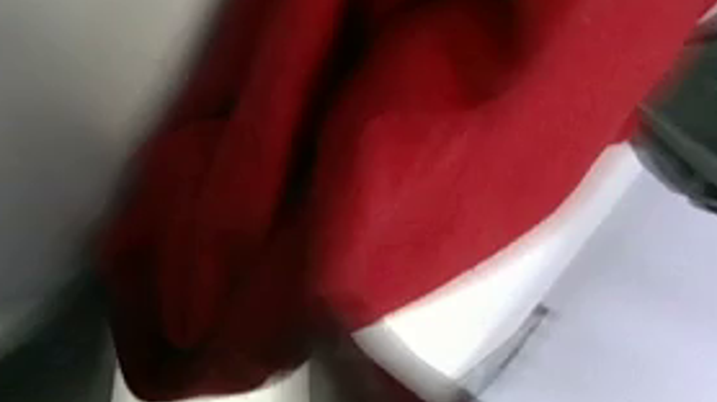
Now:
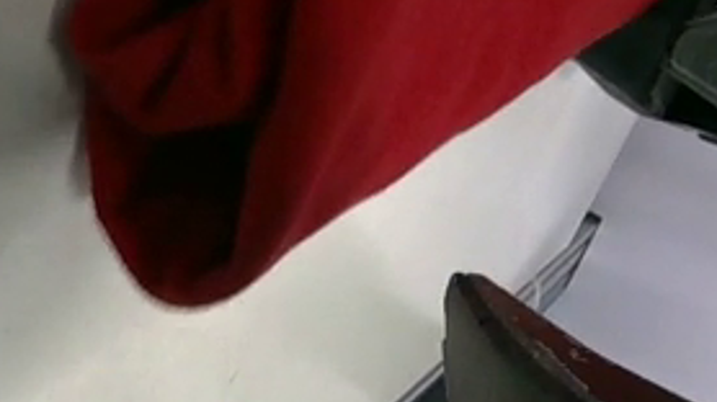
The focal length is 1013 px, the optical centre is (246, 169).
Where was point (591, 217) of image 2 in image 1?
[540, 309]
